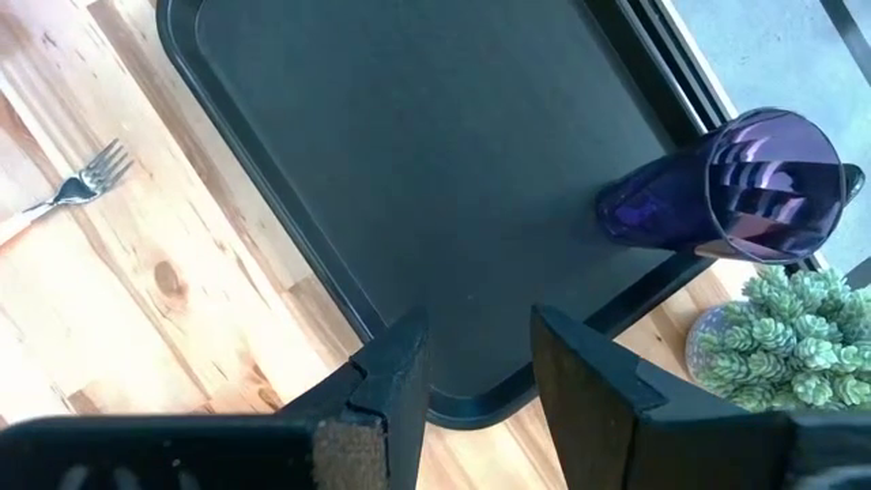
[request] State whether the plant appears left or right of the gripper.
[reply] right
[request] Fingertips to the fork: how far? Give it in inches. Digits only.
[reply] 15.3
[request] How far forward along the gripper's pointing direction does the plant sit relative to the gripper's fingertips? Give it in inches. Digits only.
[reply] 6.4
